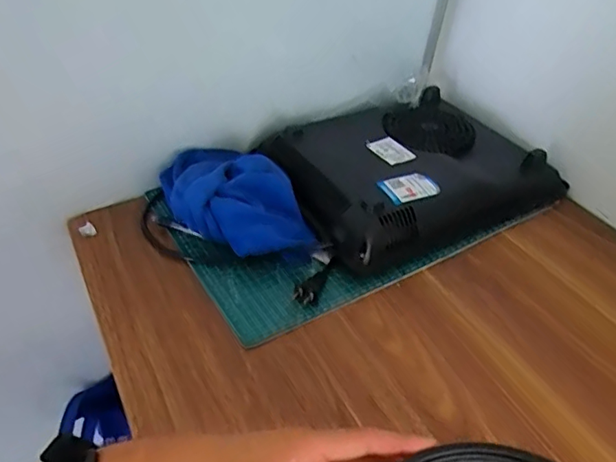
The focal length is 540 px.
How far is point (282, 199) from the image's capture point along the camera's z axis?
2.015 ft

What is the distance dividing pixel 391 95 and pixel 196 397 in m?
0.533

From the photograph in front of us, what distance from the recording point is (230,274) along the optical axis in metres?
0.595

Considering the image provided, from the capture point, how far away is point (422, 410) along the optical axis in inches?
18.67

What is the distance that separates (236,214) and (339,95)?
0.344 metres

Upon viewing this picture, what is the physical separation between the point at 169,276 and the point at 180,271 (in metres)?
0.013

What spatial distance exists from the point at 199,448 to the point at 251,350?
0.678ft

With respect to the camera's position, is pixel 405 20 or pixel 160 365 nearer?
pixel 160 365

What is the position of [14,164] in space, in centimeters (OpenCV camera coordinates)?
(-33.5, -7.6, 62.1)

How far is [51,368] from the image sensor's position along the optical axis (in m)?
0.915

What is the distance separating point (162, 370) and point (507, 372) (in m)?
0.320

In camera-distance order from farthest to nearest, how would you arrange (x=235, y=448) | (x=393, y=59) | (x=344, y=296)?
(x=393, y=59), (x=344, y=296), (x=235, y=448)

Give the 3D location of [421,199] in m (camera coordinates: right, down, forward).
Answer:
(0.129, -0.036, 0.620)

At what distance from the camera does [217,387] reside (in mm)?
502

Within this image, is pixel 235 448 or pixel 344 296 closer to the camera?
pixel 235 448

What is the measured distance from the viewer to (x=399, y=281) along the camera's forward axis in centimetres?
59.6

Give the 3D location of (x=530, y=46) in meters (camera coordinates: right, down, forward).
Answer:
(0.363, -0.301, 0.888)

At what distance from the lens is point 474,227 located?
2.124ft

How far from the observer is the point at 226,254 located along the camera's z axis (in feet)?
1.969

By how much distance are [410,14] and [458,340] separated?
48.8 cm

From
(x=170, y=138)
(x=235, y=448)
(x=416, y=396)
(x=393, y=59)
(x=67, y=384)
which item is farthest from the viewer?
(x=67, y=384)

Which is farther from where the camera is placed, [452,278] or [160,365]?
[452,278]

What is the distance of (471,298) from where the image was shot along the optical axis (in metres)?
0.558
